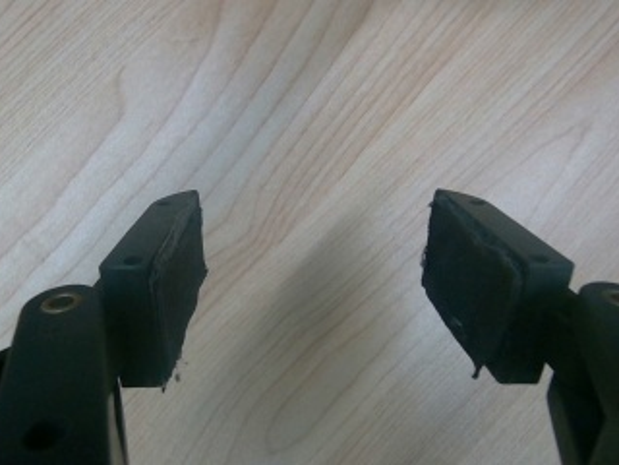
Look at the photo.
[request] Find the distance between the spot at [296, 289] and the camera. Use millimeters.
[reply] 142 mm.
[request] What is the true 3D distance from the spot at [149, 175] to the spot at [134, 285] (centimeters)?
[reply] 8.2 cm.
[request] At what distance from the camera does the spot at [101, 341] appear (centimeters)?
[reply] 6.2 cm.
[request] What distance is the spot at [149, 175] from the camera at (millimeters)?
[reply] 145 mm.
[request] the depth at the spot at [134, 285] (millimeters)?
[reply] 73 mm.
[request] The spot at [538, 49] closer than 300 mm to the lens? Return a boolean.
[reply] True
